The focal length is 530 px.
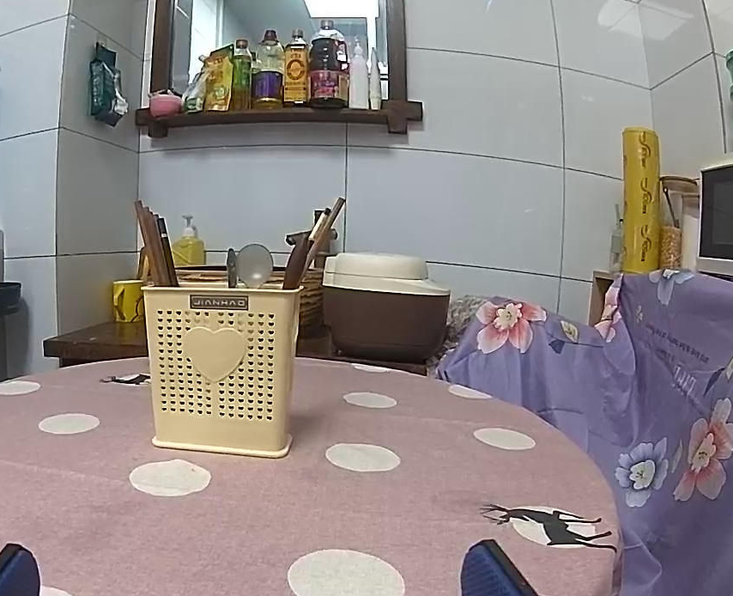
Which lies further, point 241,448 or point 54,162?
point 54,162

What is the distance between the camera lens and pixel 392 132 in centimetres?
139.4

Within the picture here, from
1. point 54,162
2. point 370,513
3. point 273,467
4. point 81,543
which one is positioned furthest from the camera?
point 54,162

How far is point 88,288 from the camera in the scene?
1.183m

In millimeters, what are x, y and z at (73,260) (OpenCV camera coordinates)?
(-680, -111, 1110)

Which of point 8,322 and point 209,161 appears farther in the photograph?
point 209,161

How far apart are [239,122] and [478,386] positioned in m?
0.951

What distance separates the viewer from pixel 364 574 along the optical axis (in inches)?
11.59

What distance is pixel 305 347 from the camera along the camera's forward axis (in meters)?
1.036

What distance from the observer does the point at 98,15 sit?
3.664 feet

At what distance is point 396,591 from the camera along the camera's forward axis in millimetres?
280

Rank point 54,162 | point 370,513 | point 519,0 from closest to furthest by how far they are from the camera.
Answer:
point 370,513 → point 54,162 → point 519,0

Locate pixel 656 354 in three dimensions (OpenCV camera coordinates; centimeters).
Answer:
(60.9, 8.4, 97.7)

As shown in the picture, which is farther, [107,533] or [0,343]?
[0,343]

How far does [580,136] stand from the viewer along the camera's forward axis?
136.9 centimetres

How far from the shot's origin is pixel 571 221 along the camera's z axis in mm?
1393

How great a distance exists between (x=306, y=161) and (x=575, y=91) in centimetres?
80.4

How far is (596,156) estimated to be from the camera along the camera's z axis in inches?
53.99

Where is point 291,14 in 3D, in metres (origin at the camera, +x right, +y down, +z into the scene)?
(-0.169, -0.838, 1.379)

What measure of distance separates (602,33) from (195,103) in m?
1.208

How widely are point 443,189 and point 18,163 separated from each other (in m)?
1.070

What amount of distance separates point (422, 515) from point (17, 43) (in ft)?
4.421

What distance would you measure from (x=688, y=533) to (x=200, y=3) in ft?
5.691
